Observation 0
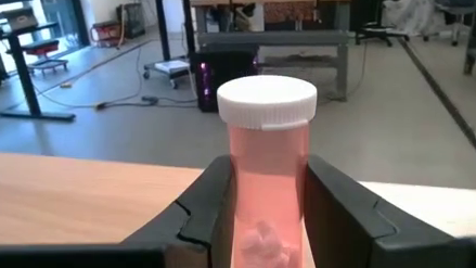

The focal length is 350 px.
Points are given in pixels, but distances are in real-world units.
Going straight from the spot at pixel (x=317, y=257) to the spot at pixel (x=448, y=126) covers 263 cm.
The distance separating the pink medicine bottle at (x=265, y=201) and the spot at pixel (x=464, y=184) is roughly 202 cm.
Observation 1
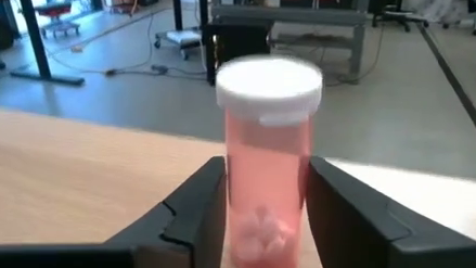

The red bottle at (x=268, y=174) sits 9 cm from the camera.
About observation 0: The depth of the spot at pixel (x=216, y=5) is 283 cm.
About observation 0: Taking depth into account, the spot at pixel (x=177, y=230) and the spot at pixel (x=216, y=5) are 297 cm apart.
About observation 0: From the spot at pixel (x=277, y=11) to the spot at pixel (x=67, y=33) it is 289 cm.
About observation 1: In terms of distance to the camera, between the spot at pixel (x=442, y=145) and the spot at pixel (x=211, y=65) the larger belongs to the spot at pixel (x=211, y=65).
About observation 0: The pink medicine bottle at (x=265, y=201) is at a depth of 10 cm.
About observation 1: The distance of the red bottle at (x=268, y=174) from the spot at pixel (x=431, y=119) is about 247 cm.
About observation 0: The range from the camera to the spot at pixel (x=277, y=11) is 379 cm.
